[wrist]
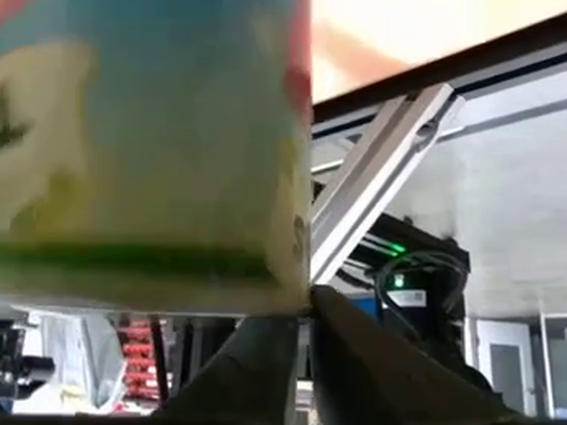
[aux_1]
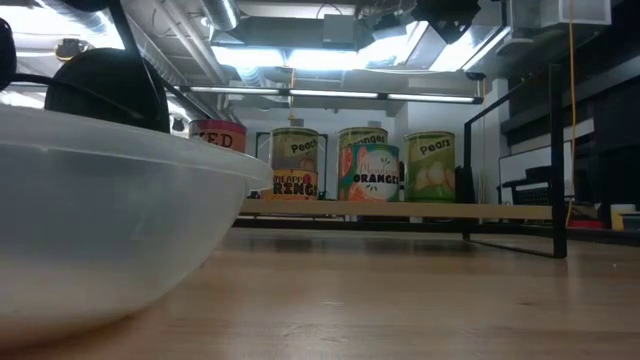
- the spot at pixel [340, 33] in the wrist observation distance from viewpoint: 19.0 cm
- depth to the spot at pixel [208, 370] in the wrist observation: 7.0 cm
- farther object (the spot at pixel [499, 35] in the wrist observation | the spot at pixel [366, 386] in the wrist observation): the spot at pixel [499, 35] in the wrist observation
